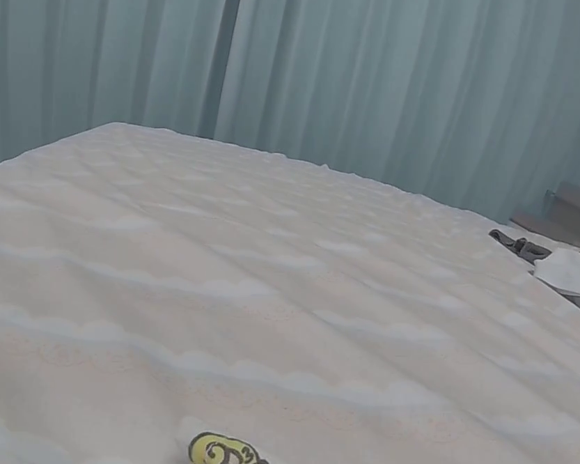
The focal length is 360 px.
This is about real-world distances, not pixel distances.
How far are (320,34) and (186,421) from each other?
4.205 ft

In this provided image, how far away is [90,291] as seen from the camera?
199 mm

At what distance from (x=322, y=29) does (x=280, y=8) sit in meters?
0.149

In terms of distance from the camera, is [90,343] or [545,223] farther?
[545,223]

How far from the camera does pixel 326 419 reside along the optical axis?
0.523 ft

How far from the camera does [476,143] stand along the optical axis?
54.54 inches

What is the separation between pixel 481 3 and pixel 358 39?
20.46 inches

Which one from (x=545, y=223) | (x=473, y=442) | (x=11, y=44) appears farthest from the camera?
(x=545, y=223)

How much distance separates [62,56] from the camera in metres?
1.071

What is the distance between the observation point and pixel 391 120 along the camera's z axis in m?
1.299

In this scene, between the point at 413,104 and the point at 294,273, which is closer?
the point at 294,273

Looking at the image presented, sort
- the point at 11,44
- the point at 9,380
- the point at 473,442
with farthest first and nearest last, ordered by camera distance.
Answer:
the point at 11,44 > the point at 473,442 > the point at 9,380

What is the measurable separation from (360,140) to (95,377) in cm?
128.4

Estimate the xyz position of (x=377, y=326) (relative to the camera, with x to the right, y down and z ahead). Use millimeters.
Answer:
(64, 66, 255)

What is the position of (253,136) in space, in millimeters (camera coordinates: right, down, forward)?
(-120, -337, 1260)

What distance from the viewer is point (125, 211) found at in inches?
12.78

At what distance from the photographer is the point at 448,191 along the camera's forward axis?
1.443 meters

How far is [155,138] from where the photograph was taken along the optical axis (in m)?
0.782

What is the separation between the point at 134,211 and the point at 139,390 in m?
0.228

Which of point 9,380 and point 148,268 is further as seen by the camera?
point 148,268

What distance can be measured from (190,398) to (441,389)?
15.4 centimetres

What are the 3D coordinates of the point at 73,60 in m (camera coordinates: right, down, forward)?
(-0.725, -0.637, 1.081)

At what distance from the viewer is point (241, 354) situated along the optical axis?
0.186 metres
